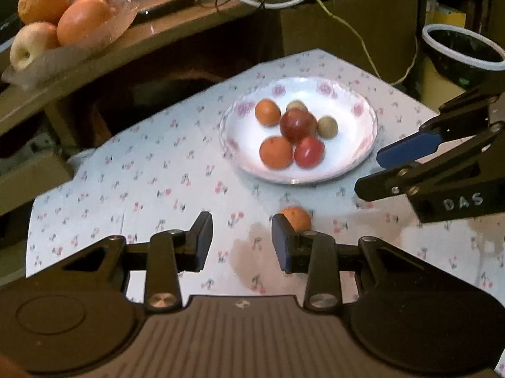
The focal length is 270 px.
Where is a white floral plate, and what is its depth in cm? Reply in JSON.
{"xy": [243, 135], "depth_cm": 32.8}
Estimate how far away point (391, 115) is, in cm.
32.3
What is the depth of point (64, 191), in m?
0.34
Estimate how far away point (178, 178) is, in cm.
31.6
